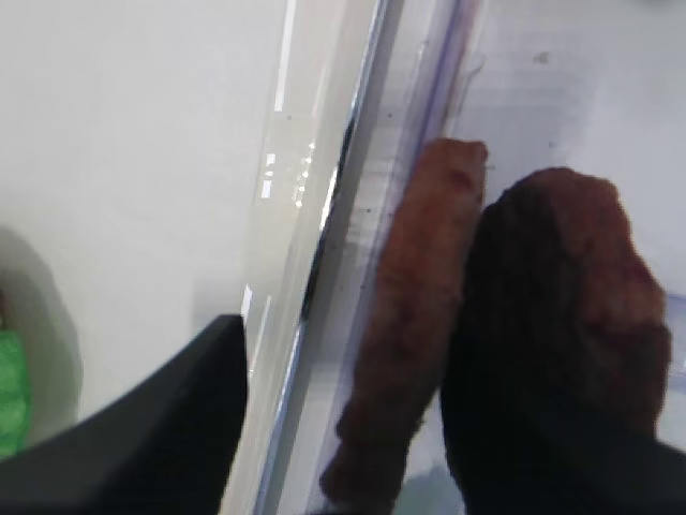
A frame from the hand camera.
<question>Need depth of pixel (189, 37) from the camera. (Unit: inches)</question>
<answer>Around 6.4 in.</answer>
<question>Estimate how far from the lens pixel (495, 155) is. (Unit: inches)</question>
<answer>Roughly 6.9 in from the viewpoint.</answer>
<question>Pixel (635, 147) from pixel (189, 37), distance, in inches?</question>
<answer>Close to 5.9 in.</answer>
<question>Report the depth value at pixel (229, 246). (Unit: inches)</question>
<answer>Around 6.9 in.</answer>
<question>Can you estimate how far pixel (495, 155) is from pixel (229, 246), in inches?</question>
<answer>Around 3.7 in.</answer>
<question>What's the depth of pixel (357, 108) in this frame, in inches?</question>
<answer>6.7 in.</answer>
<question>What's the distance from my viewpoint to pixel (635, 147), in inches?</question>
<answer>Approximately 7.0 in.</answer>
